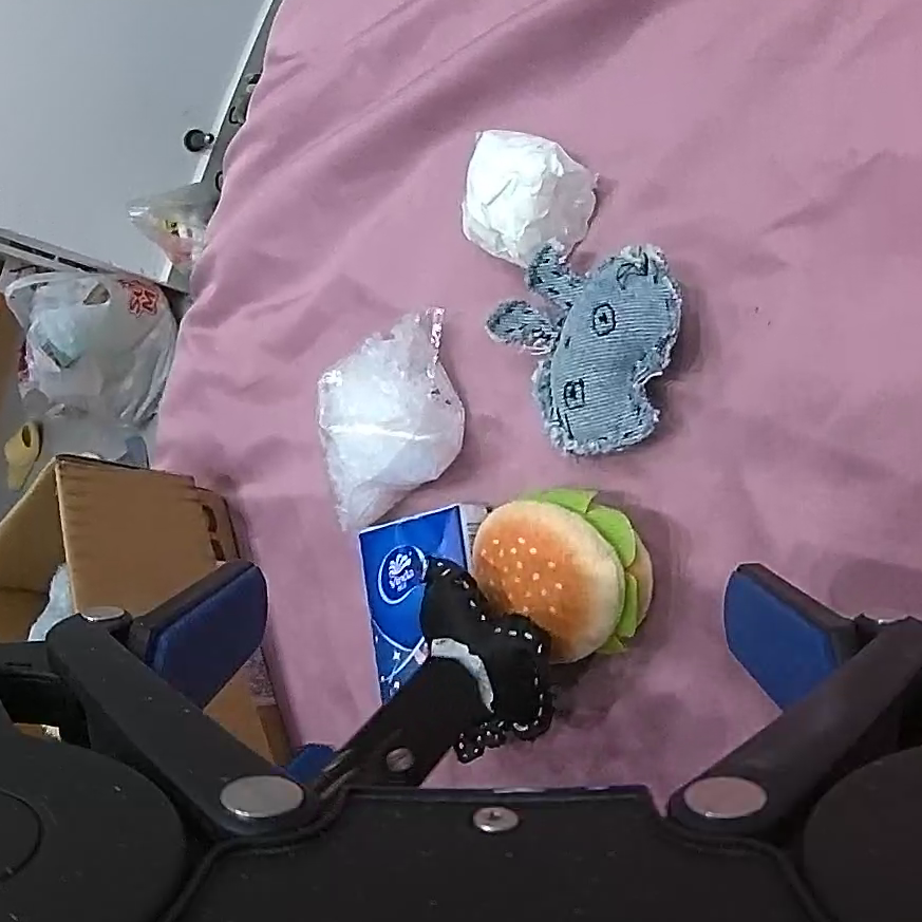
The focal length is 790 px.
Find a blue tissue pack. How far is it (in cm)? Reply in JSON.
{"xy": [394, 549], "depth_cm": 26.7}
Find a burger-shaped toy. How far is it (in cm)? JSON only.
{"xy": [558, 559], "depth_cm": 20.1}
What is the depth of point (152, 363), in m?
1.31
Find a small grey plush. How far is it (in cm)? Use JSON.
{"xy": [610, 339], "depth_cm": 21.7}
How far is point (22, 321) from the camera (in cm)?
130.1
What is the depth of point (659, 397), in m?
0.23
